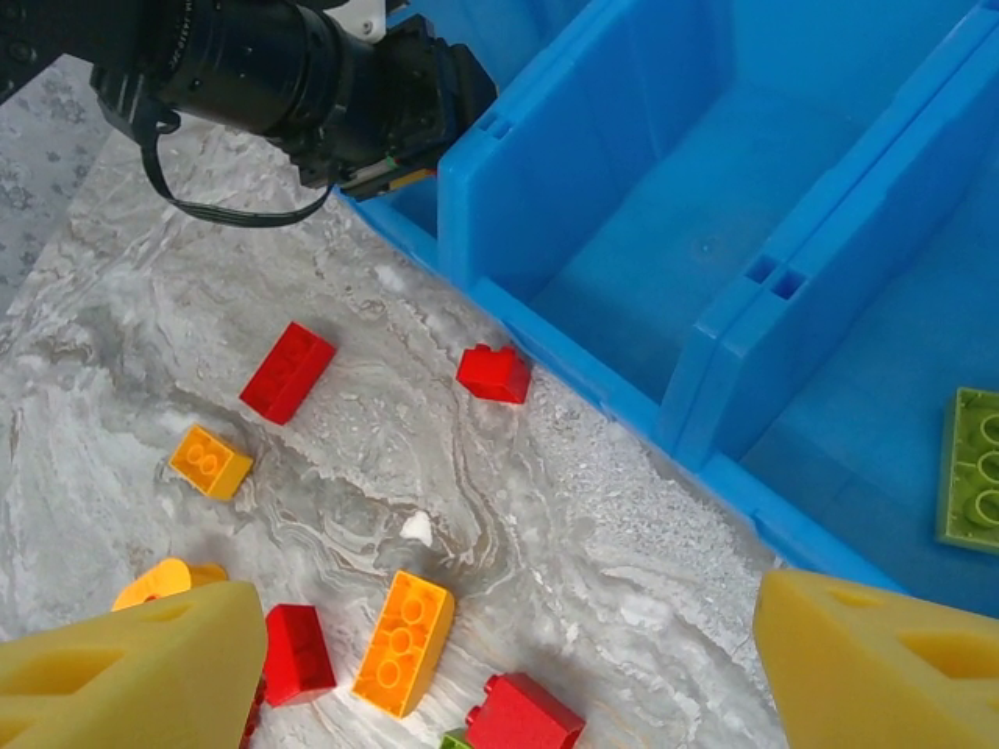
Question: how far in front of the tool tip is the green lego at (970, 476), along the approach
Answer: about 14.3 cm

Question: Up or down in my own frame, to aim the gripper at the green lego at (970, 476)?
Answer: down

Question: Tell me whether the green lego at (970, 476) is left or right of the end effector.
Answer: right

